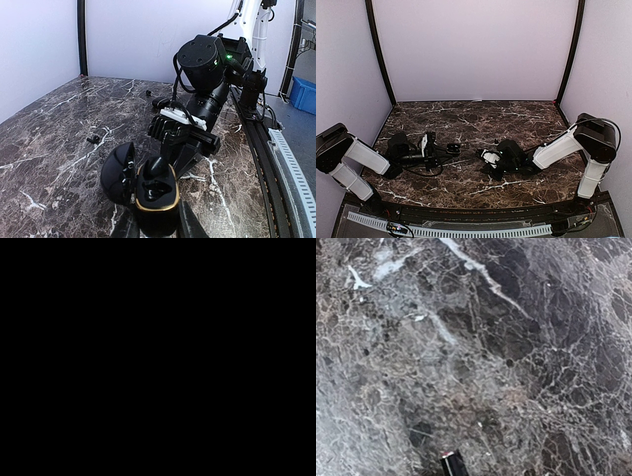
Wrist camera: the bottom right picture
### Compute the depth of the black earbud located at (455, 475) in camera coordinates. Measure in cm. A rough figure will do. Reply in plain English.
Looking through the camera, the black earbud located at (455, 475) is about 10 cm away.

### distance from camera to the point at (600, 285) (cm)? A rough figure will do. Reply in plain English.
In camera coordinates, the point at (600, 285) has a depth of 14 cm.

### Next, the distance between the point at (529, 359) and the point at (411, 265). Measure in cm. A rough figure will do. Reply in plain English.
The point at (529, 359) and the point at (411, 265) sit about 7 cm from each other.

### Let me know the depth of the table located at (522, 309). Measure in cm. A rough figure will do. Reply in plain English.
The table located at (522, 309) is at a depth of 13 cm.

### I want to know how far the point at (529, 359) is from the camera. Measure in cm. A rough figure will do. Reply in plain English.
In this image, the depth of the point at (529, 359) is roughly 12 cm.

### What distance is the point at (332, 397) from the camera at (cm)? A rough figure will do. Reply in plain English.
Along the camera's viewing axis, the point at (332, 397) is 11 cm out.

### How far away does the point at (429, 287) sit from the point where this was shot (cm)? A rough figure will do. Reply in plain English.
Looking through the camera, the point at (429, 287) is about 13 cm away.

